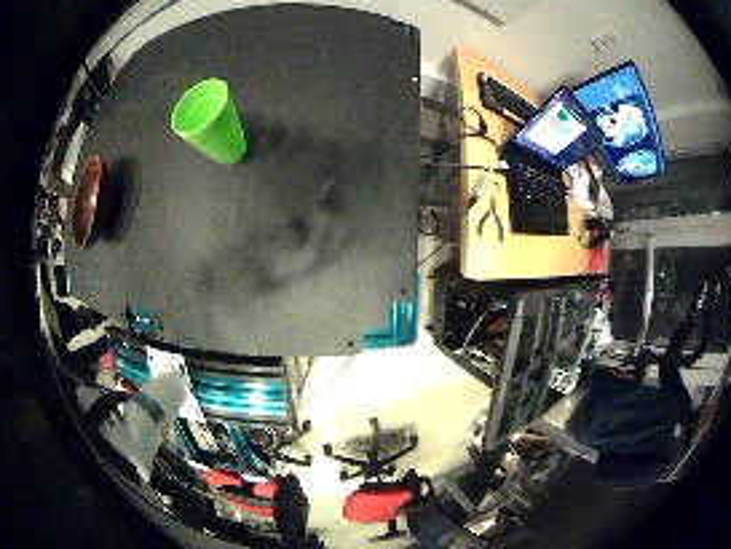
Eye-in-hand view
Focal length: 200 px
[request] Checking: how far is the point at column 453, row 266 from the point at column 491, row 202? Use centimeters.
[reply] 94.0 cm
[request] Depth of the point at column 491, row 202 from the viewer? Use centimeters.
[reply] 41.9 cm
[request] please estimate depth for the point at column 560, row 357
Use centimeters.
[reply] 54.8 cm
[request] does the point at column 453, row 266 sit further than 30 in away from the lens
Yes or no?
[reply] Yes
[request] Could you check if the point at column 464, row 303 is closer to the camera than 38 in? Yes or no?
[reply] No
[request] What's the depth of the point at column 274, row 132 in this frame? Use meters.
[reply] 0.294 m
